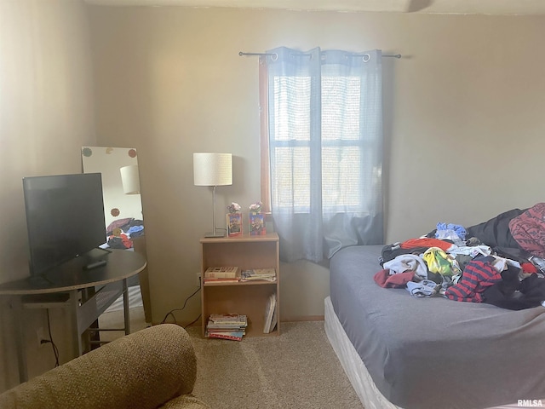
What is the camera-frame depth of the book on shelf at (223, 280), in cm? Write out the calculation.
Edge pixels: (203, 280), (239, 280)
Physical span parallel to the image plane ~ 25.8 cm
Apparent span = 239 - 203 = 36 px
Focal length ~ 370 px
Depth = focal length * physical span / apparent span = 370 * 25.8 / 36 = 265.2 cm
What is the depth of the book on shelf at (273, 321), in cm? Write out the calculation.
Edge pixels: (274, 307), (272, 331)
Physical span parallel to the image plane ~ 18.0 cm
Apparent span = sqrt((274 - 272)**2 + (331 - 307)**2) = 24 px
Depth = focal length * physical span / apparent span = 370 * 18.0 / 24 = 277.5 cm
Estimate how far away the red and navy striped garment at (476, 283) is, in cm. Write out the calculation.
Edge pixels: (488, 260), (453, 300)
Physical span parallel to the image plane ~ 25.4 cm
Apparent span = sqrt((488 - 453)**2 + (300 - 260)**2) = 53 px
Depth = focal length * physical span / apparent span = 370 * 25.4 / 53 = 177.3 cm
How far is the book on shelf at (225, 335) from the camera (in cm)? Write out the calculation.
Edge pixels: (206, 334), (243, 336)
Physical span parallel to the image plane ~ 26.3 cm
Apparent span = sqrt((243 - 206)**2 + (336 - 334)**2) = 37 px
Depth = focal length * physical span / apparent span = 370 * 26.3 / 37 = 263.0 cm
